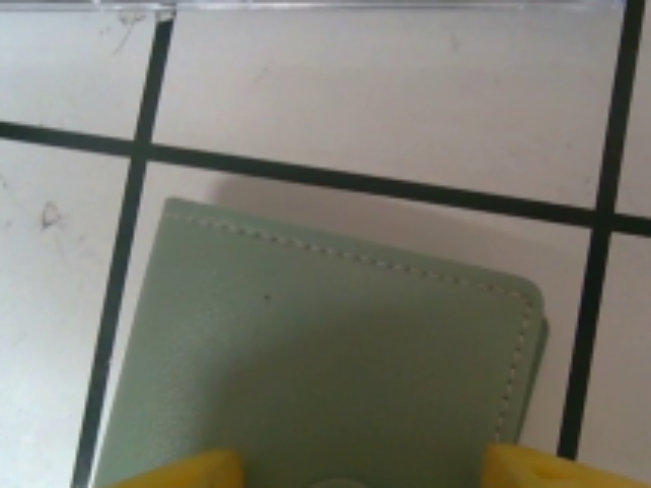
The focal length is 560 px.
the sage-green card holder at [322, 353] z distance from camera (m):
0.097
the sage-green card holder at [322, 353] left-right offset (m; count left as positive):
0.007
